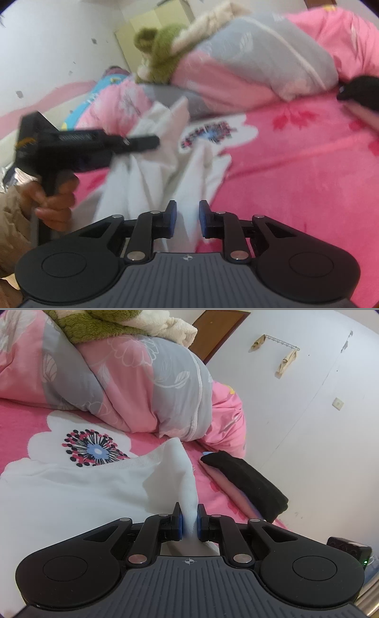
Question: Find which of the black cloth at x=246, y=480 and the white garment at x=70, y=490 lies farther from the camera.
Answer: the black cloth

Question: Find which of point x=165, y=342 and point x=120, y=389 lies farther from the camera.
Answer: point x=165, y=342

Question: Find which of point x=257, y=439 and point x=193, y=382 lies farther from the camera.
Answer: point x=257, y=439

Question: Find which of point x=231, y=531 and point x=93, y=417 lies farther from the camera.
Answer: point x=93, y=417

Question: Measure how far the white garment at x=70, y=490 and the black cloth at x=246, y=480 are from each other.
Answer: 437 mm

